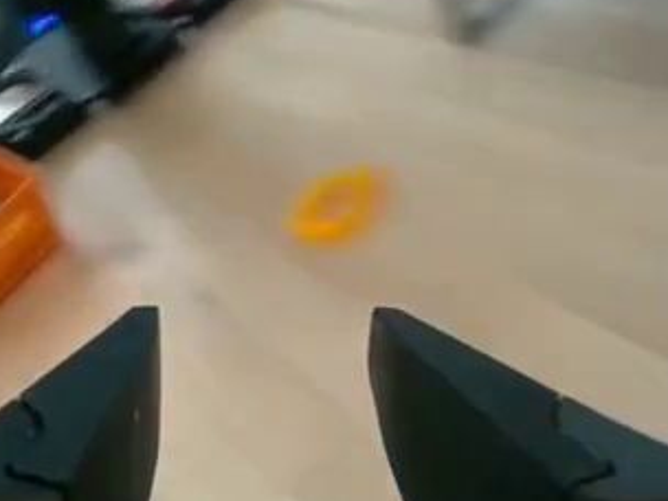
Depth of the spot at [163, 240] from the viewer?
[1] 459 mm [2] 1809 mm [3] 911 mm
1
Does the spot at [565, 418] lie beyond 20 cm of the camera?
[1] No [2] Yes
1
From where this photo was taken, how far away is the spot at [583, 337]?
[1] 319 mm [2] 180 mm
1
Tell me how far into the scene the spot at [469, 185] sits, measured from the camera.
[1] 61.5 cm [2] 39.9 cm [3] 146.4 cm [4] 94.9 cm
2
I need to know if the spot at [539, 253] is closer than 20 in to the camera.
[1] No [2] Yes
2
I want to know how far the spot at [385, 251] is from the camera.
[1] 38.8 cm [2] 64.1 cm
1
